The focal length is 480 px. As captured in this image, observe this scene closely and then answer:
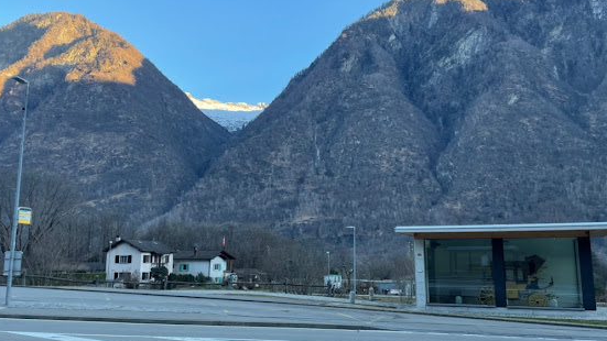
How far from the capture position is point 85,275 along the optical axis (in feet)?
192

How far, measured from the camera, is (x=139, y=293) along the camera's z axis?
3051cm

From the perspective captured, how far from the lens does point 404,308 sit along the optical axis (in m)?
24.4

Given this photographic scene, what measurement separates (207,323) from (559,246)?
1816 centimetres

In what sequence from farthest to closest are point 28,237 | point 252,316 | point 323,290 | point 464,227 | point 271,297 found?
point 28,237 > point 323,290 > point 271,297 > point 464,227 > point 252,316

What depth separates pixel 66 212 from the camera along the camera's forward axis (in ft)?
202

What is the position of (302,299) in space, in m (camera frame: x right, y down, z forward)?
(-0.06, 7.60, 28.07)

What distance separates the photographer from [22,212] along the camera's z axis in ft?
64.5

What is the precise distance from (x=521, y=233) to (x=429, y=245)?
181 inches

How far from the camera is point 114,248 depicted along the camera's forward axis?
69.7 m

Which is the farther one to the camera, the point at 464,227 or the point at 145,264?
the point at 145,264

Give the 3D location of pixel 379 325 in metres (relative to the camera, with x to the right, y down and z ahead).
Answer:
(2.57, 5.22, 16.05)

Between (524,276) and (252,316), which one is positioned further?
(524,276)

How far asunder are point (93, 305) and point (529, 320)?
59.3ft

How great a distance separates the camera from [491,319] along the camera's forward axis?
66.2ft

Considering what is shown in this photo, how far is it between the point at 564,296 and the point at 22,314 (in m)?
23.4

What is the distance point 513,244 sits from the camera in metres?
24.2

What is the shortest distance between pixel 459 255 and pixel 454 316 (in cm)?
406

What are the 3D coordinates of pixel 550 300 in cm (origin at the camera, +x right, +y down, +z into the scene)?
(1226, 648, 2353)

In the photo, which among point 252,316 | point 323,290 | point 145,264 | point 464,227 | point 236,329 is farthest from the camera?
point 145,264

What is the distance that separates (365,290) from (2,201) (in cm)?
4469

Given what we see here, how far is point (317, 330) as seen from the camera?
14.1m
